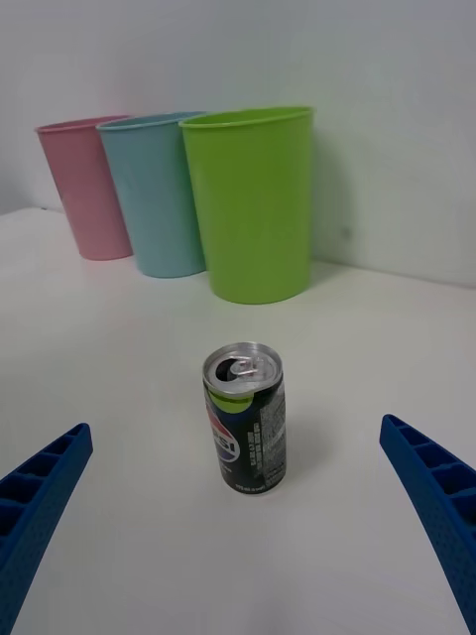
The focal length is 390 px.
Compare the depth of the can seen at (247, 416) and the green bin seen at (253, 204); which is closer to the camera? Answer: can
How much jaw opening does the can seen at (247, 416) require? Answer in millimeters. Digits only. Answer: 51
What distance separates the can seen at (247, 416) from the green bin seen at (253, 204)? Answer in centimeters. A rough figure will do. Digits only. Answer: 29
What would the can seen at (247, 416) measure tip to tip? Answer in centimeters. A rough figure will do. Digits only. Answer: 11
